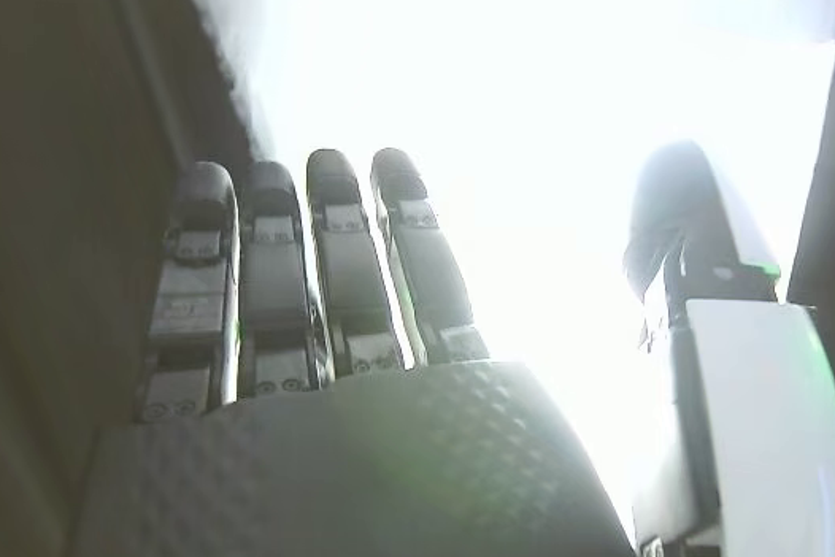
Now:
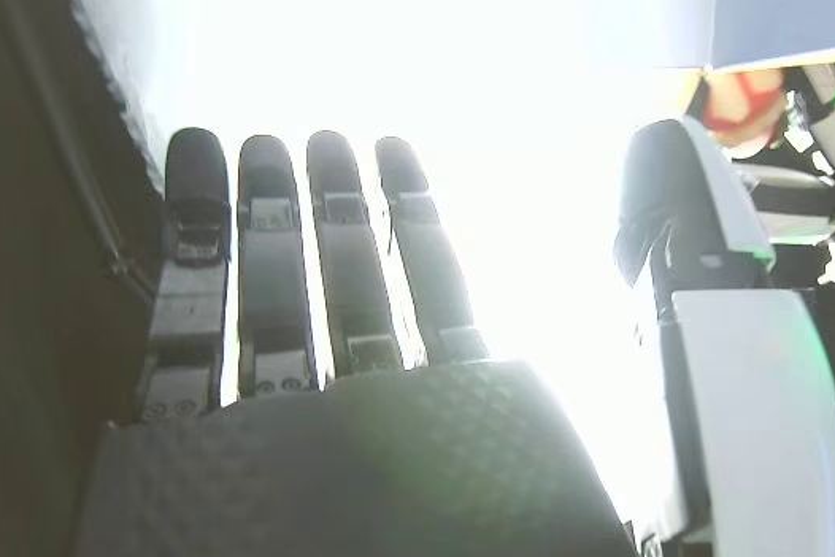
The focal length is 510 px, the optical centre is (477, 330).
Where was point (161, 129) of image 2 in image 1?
[265, 107]
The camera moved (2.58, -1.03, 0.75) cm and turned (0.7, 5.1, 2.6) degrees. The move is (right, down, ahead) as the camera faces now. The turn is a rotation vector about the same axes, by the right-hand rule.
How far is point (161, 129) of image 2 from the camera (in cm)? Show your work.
Same point in image 1: (265, 107)
Lens distortion: too large to triangulate
Depth ≈ 33.7 cm
